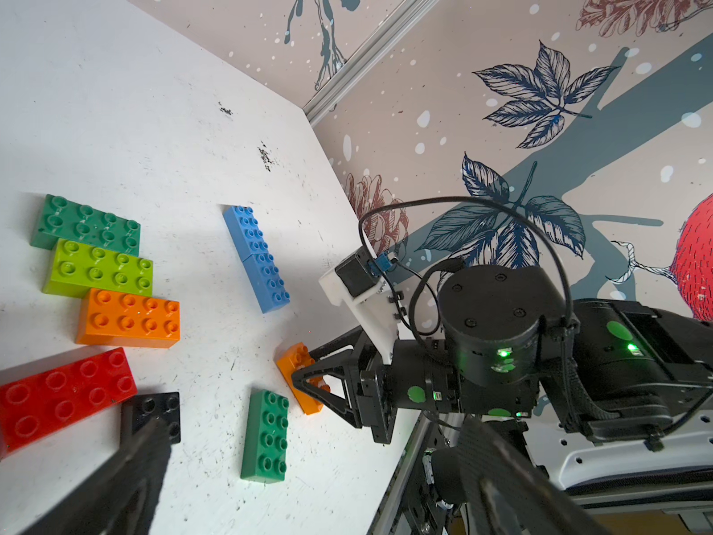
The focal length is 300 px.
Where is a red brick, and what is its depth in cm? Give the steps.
Pixel: (62, 398)
Endpoints: (49, 370), (69, 425)
Span in pixels = sqrt((69 - 49)^2 + (425 - 370)^2) = 59 px
Actual span: about 3.1 cm
Depth = focal length * actual span / span in pixels = 300 * 3.1 / 59 = 15.8 cm
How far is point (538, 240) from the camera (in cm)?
59.3
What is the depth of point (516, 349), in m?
0.177
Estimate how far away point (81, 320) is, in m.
0.202
